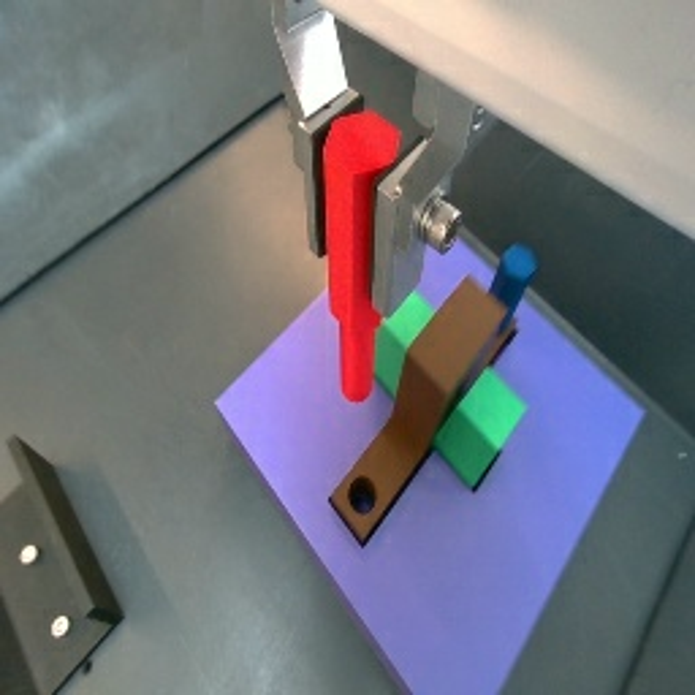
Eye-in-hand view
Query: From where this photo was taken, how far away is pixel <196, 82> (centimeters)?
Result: 47.6 cm
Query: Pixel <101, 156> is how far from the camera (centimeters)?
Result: 43.4 cm
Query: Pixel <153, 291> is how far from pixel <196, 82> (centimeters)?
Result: 19.5 cm
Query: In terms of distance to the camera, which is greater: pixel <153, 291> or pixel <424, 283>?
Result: pixel <153, 291>
